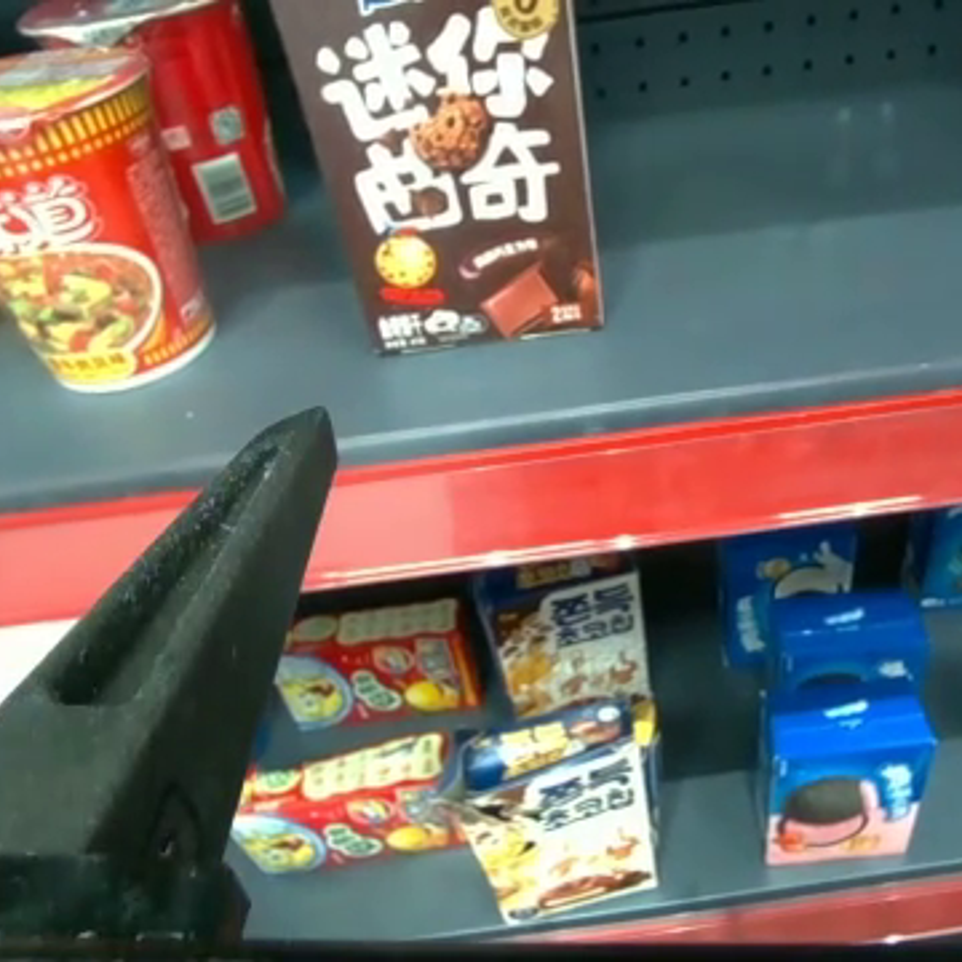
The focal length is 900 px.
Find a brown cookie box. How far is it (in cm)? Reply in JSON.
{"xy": [434, 78], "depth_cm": 28.1}
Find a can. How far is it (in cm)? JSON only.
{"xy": [20, 142], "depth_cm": 27.7}
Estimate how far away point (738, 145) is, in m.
0.479
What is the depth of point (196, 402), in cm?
33.3
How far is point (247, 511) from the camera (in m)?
0.102
